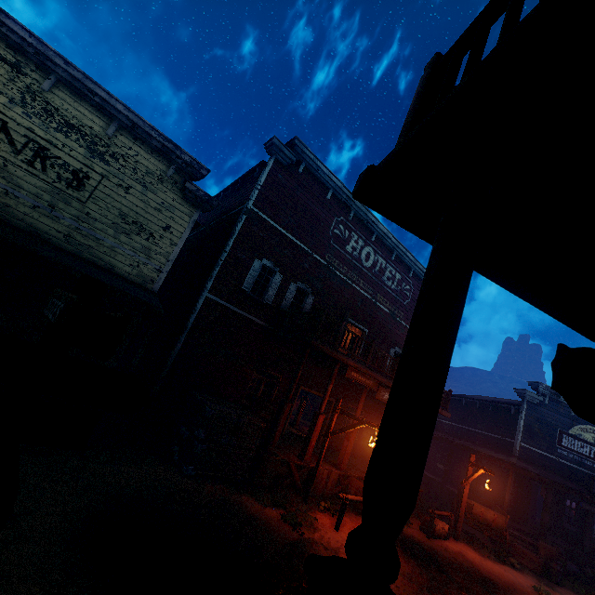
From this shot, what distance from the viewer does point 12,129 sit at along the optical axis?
25.7ft

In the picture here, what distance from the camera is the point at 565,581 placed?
40.6ft

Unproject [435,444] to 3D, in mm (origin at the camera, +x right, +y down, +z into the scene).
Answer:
(11196, 11949, 24125)

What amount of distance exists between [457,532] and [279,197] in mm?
15823

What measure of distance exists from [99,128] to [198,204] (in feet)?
11.2

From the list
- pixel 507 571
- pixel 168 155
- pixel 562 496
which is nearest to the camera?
pixel 168 155

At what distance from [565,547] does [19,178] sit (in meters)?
26.8

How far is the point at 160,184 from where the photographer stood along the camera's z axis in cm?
997

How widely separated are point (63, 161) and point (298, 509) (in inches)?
477

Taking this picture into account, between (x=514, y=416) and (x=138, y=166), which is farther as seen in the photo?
(x=514, y=416)

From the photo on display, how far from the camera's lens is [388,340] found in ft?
56.9

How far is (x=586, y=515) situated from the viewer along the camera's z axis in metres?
15.6

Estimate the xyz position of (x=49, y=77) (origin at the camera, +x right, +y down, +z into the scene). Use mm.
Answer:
(-6832, -6063, 8203)

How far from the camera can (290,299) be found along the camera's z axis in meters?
13.2

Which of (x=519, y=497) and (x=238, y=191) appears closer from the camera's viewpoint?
(x=238, y=191)

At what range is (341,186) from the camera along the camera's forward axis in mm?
14633

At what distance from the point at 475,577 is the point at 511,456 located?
10.1 m

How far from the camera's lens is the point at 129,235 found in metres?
9.44

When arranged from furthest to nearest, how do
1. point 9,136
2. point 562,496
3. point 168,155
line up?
point 562,496 > point 168,155 > point 9,136

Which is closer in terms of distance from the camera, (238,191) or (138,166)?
(138,166)

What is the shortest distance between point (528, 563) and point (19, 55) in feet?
80.7

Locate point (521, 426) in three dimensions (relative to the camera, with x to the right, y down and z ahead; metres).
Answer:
(13.42, 7.73, 17.86)

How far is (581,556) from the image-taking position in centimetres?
1485
